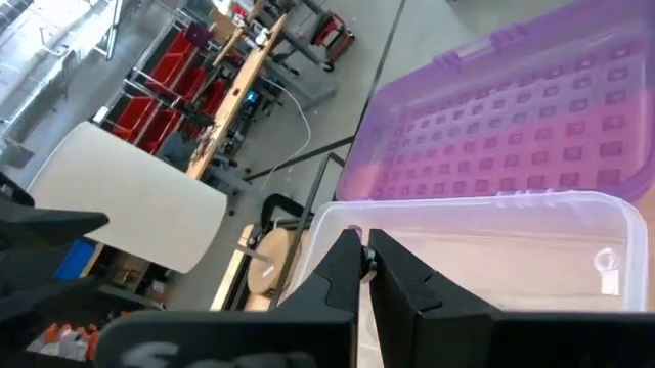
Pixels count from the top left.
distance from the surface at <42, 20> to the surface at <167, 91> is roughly 1.6 metres
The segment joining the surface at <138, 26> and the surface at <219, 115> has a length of 3.0 metres.
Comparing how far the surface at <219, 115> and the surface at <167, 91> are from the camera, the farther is the surface at <167, 91>.
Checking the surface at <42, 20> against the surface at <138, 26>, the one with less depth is the surface at <42, 20>.
